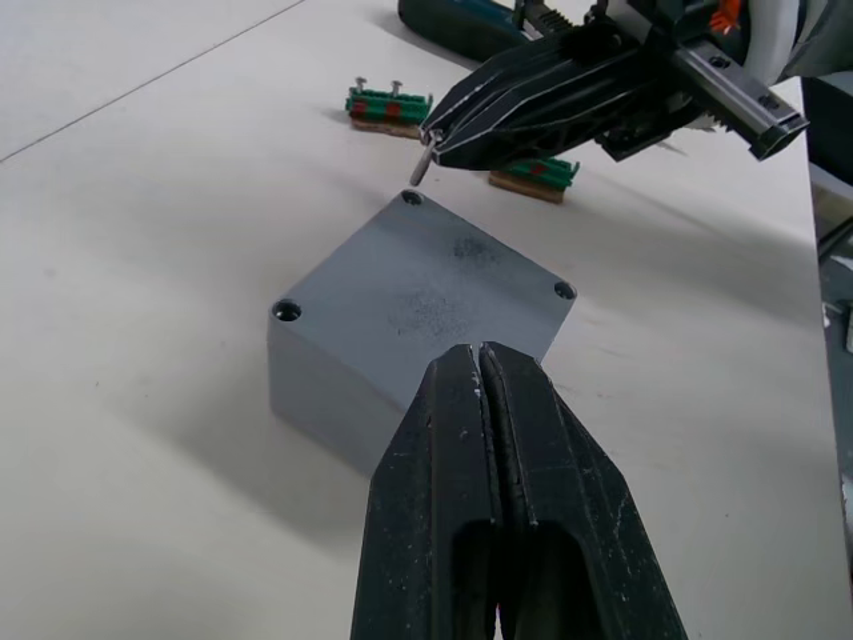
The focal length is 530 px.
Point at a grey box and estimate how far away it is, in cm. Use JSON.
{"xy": [419, 283], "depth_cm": 15.7}
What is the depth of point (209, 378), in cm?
17.6
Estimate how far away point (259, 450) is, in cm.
16.6
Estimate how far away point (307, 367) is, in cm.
14.4
